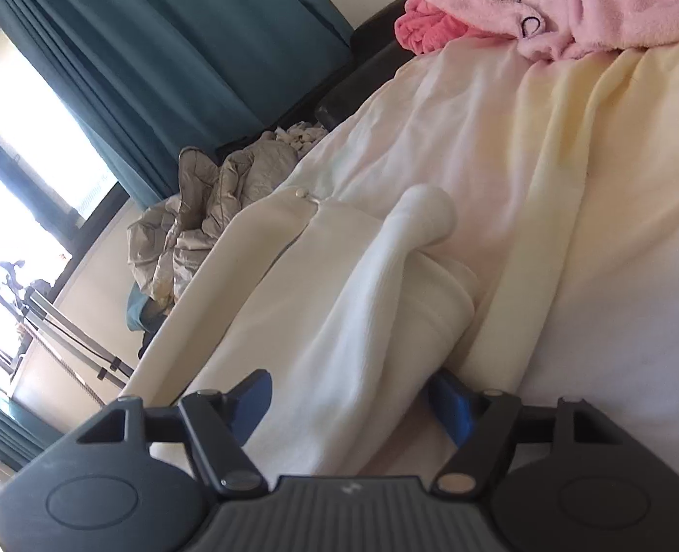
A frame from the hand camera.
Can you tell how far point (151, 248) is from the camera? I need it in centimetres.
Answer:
I'd say 107.3 centimetres.
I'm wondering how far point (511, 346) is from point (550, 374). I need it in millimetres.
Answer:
Around 19 millimetres, point to point.
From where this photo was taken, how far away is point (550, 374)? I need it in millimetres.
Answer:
About 111 millimetres from the camera.
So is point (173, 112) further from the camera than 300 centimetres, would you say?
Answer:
No
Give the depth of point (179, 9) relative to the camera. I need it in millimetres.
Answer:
The depth is 1131 millimetres.
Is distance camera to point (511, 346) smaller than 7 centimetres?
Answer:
No
